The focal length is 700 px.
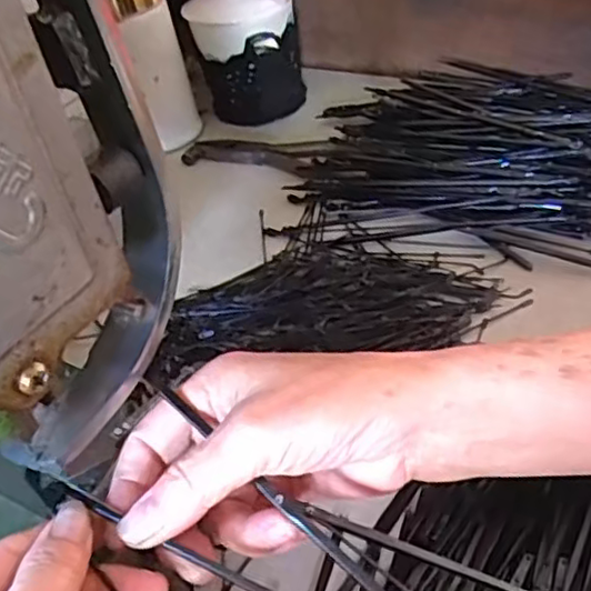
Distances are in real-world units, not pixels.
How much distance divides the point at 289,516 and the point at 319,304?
182mm

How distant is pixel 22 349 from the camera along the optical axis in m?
0.206

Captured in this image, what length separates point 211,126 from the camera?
2.089ft

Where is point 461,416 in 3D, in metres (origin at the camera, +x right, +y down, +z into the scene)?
(0.062, 0.045, 0.260)

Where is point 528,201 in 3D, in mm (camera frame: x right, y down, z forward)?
(150, -60, 442)

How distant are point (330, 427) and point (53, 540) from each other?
0.100m

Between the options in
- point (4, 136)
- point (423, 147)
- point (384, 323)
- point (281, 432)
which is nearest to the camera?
point (4, 136)

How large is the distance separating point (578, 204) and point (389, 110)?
176mm

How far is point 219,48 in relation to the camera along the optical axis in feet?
1.874

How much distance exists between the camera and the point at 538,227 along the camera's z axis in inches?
17.12

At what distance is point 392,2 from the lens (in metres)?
0.597

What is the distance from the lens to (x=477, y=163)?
1.560ft

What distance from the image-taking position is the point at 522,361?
266 mm

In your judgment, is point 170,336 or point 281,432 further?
point 170,336

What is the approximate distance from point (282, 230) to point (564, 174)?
19.2cm

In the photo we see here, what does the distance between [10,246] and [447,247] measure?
310 mm

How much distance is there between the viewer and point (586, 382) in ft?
0.869

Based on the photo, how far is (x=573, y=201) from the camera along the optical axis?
0.431 metres

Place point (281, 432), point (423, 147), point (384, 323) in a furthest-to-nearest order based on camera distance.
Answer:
point (423, 147) > point (384, 323) > point (281, 432)

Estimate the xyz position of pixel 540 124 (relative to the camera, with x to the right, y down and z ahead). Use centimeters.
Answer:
(17.2, -12.0, 47.8)

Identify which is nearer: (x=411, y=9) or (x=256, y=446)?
(x=256, y=446)

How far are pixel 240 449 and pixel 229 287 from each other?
21.2cm

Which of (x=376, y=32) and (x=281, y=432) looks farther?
(x=376, y=32)
